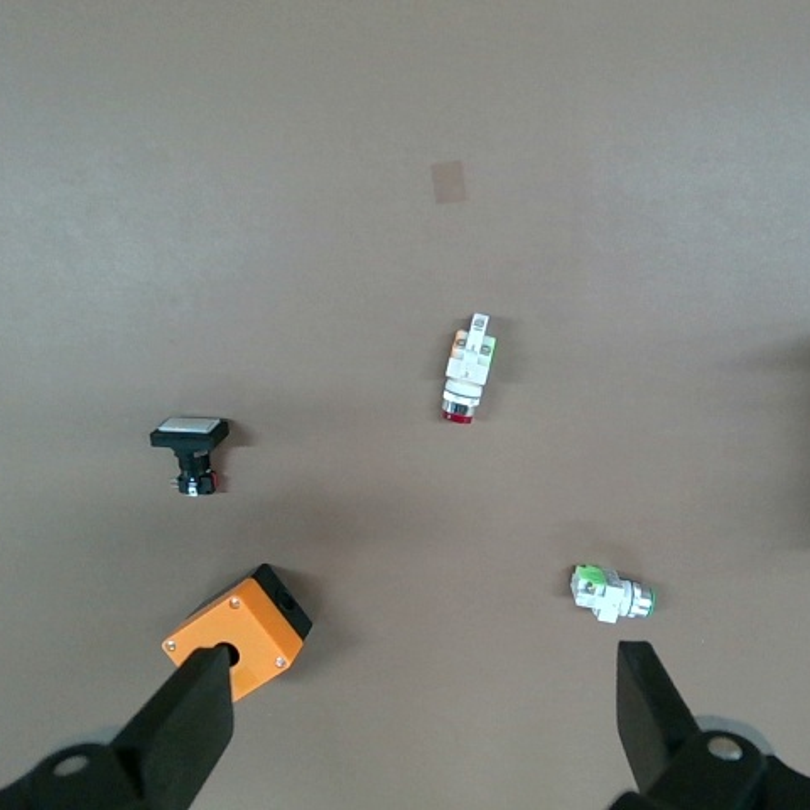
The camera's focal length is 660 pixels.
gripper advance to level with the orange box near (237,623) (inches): 12
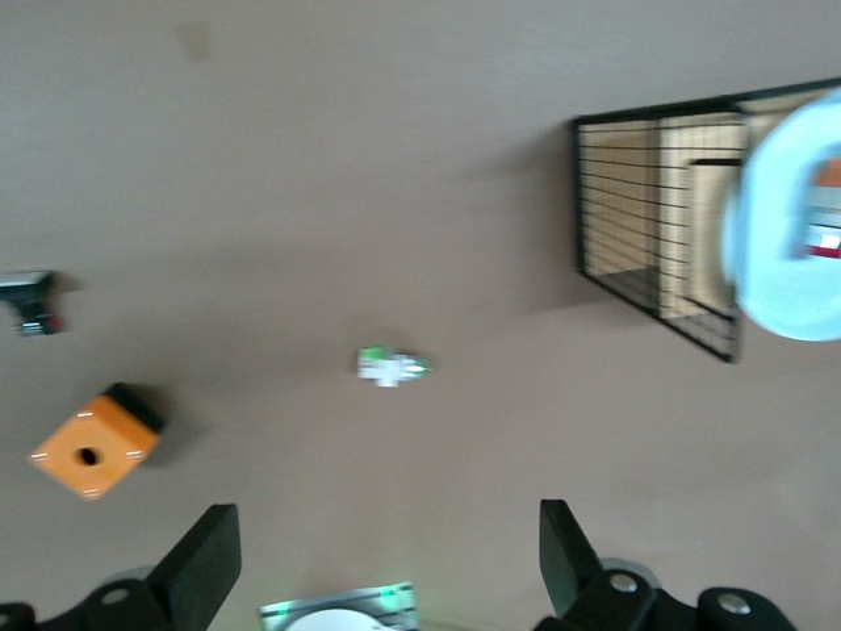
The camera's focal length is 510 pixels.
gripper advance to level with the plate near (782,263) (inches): 9
